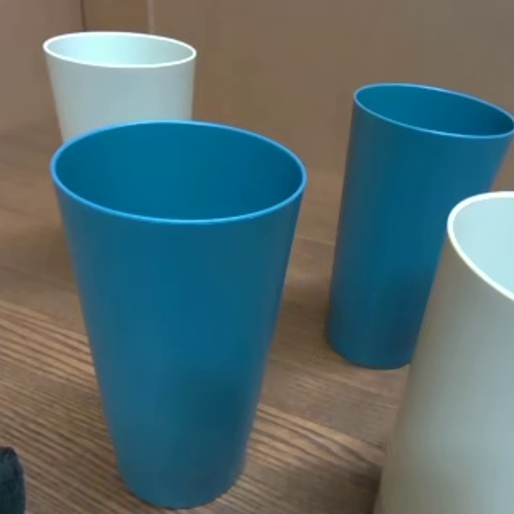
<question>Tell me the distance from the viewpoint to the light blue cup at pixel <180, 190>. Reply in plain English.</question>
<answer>Its depth is about 238mm.</answer>
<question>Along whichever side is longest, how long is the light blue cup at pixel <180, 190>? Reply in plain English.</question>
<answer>I make the light blue cup at pixel <180, 190> about 168mm.</answer>
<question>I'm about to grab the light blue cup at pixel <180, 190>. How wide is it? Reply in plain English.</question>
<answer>Best guess: 74mm.</answer>
